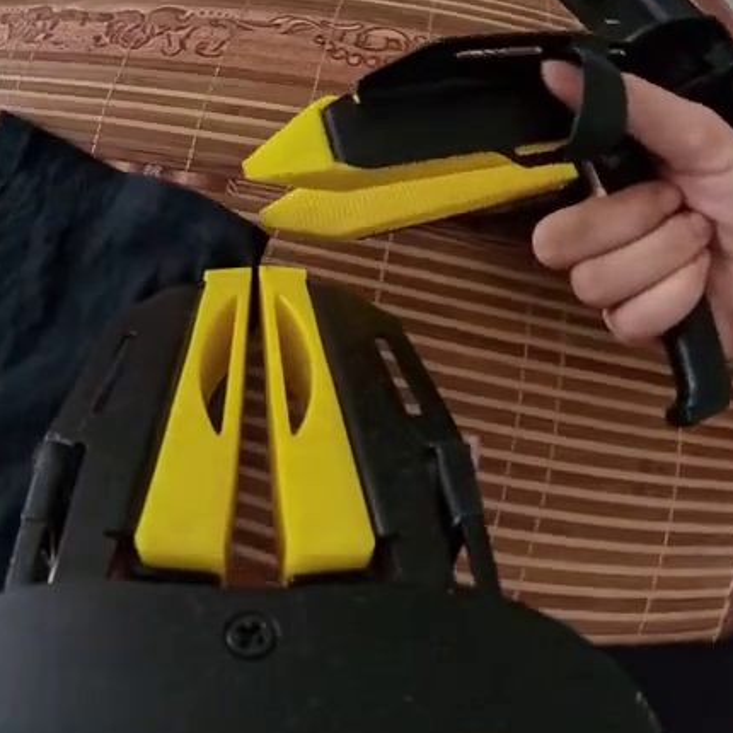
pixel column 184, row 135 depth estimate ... 27 cm
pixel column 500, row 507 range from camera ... 26 cm
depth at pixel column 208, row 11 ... 28 cm
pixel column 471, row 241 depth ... 28 cm
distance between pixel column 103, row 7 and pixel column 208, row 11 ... 10 cm
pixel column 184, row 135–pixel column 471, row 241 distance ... 20 cm
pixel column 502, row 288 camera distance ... 28 cm
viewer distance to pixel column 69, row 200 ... 26 cm
